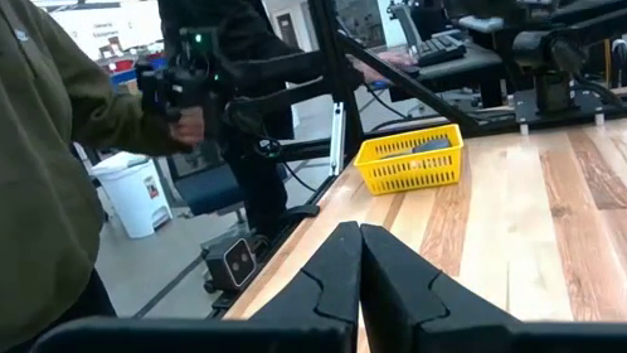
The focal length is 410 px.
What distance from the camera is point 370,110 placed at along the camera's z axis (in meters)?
0.96

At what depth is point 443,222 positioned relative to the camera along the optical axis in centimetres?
48.8

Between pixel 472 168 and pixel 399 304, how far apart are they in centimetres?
58.5

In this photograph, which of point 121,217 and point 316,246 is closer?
point 316,246

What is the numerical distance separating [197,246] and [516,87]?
2.33m

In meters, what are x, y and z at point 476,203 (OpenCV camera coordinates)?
(0.204, 0.034, 0.507)

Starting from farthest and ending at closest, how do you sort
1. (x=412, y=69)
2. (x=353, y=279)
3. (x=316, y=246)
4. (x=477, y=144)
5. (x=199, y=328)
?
1. (x=412, y=69)
2. (x=477, y=144)
3. (x=316, y=246)
4. (x=353, y=279)
5. (x=199, y=328)

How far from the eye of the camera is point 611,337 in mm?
35

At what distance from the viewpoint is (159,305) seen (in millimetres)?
2232

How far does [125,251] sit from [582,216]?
3.19 meters

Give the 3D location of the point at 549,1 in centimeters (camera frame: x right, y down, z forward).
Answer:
(30.8, -22.7, 51.8)

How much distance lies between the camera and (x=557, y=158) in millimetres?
559

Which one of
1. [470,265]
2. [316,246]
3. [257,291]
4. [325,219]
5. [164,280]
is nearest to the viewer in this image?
[470,265]

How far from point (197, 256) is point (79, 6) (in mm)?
2735

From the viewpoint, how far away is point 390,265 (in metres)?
0.08

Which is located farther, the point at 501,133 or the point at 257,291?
the point at 501,133

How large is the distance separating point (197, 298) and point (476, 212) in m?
1.99

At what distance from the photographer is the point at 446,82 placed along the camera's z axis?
1090mm

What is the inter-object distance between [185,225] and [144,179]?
48.6 centimetres

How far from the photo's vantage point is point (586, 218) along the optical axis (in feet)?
1.36

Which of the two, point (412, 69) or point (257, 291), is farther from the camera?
point (412, 69)

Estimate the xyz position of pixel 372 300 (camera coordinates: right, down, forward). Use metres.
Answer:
(0.013, 0.027, 0.088)

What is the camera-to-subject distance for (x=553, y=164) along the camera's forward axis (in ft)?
1.78
